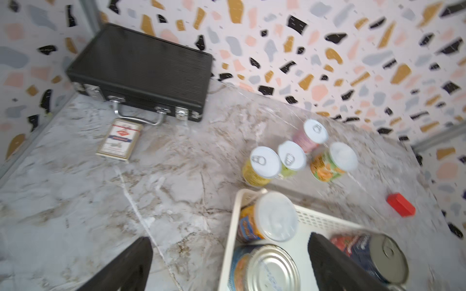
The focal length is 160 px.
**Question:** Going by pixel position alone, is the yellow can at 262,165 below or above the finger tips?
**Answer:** Above

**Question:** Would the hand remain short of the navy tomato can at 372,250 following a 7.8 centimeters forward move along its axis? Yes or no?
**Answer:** Yes

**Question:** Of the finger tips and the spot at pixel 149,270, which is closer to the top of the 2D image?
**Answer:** The finger tips

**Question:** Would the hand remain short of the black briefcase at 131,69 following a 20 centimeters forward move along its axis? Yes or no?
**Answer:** Yes

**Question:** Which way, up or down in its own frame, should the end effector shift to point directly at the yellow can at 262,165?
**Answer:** Down

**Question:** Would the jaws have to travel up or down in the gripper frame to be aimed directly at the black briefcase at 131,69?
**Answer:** Up

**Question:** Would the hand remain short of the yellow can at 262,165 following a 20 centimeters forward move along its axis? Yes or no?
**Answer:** Yes

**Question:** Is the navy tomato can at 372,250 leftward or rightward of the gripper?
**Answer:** Right

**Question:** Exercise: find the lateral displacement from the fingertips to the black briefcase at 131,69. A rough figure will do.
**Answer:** Left: 0.23 meters

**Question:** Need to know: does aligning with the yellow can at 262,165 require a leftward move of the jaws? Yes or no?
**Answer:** No

